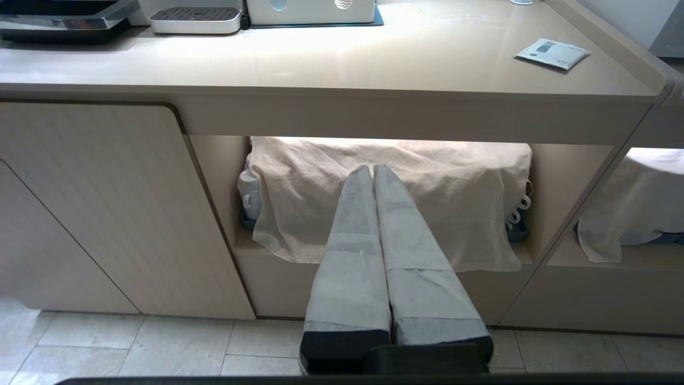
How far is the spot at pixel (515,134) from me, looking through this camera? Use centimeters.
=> About 62.3 cm.
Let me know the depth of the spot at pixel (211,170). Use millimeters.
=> About 773 mm.
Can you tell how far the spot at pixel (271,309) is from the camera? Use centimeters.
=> About 117.3 cm.
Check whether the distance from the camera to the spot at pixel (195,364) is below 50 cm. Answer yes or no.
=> No.
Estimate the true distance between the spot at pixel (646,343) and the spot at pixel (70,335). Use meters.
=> About 1.972 m.
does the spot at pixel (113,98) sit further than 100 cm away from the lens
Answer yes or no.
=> No.
